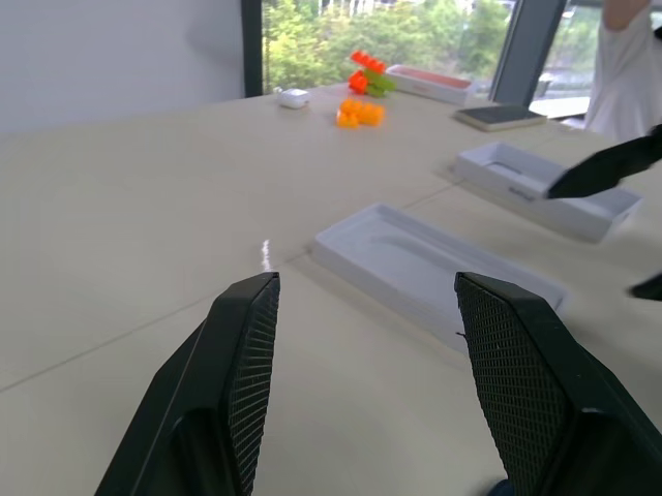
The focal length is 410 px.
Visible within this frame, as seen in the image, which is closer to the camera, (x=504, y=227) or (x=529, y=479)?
(x=529, y=479)

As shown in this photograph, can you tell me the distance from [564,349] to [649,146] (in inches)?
11.47

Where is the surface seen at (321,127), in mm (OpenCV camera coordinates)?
(-15, -172, 575)

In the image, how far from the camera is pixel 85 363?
224 millimetres

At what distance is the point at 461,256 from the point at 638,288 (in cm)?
12.2

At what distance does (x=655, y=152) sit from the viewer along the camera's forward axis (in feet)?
0.900

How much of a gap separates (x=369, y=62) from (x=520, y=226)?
455mm

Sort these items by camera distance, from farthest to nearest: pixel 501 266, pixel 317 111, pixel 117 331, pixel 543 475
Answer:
pixel 317 111 → pixel 501 266 → pixel 117 331 → pixel 543 475

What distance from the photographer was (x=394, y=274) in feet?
1.030

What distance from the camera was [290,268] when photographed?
31.1 centimetres

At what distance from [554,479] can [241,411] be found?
0.164 feet

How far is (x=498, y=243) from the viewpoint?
1.195ft

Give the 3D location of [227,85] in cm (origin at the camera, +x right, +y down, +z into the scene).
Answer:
(-21.0, -32.9, 81.1)

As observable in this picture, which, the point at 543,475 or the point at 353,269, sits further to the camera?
the point at 353,269

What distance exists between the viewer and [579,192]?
316 millimetres

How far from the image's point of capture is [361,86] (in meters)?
0.718

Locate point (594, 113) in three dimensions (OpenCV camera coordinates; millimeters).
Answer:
(627, -326, 958)

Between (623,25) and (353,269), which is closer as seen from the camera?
(353,269)

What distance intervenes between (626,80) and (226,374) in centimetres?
117.7

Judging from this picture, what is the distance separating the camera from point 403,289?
0.278 metres

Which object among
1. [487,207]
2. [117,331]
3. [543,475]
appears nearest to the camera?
[543,475]

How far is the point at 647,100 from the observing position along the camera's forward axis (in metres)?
0.909
